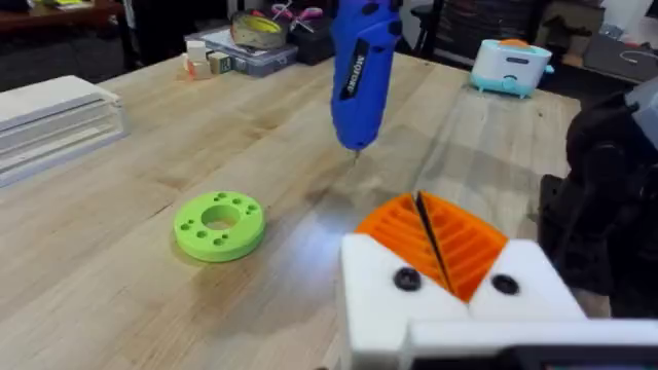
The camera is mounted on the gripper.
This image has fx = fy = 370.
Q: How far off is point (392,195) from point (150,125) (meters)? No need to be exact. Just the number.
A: 0.35
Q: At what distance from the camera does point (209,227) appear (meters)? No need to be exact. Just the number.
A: 0.39
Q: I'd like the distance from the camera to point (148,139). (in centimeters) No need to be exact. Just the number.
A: 51
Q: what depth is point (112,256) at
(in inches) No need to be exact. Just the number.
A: 14
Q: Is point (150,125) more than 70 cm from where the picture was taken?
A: No
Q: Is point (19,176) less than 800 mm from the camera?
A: Yes
